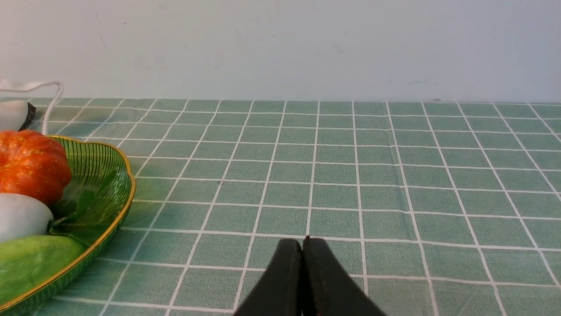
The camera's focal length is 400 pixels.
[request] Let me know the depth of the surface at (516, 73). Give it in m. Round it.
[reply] Relative to the camera, the surface at (516, 73) sits at a depth of 0.51 m.
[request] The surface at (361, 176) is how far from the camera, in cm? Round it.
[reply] The estimated depth of the surface at (361, 176) from the camera is 42 cm.
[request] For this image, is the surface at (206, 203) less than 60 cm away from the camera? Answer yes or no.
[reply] yes
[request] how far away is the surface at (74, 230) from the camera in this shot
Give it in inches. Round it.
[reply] Measured from the camera, the surface at (74, 230) is 14 in away.
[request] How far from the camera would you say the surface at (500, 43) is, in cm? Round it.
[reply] From the lens, the surface at (500, 43) is about 49 cm away.
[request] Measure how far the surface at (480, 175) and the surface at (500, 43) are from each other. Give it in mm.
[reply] distance from the surface at (480, 175) to the surface at (500, 43) is roughly 190 mm
